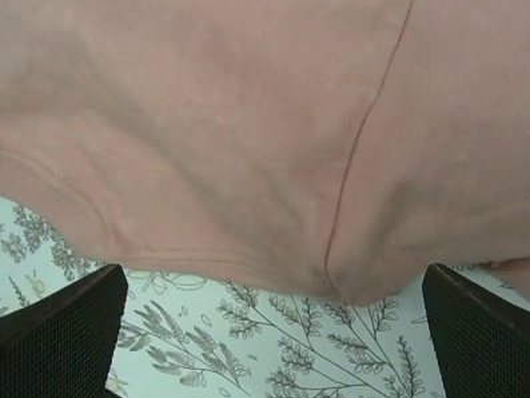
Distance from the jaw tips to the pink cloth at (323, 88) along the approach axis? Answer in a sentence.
The approach-axis offset between the TCP and the pink cloth at (323, 88) is 8.4 cm.
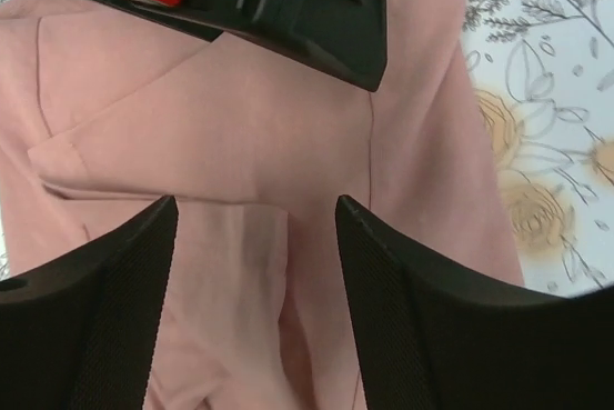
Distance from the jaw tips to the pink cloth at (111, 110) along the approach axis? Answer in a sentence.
The approach-axis offset between the TCP and the pink cloth at (111, 110) is 8.9 cm.
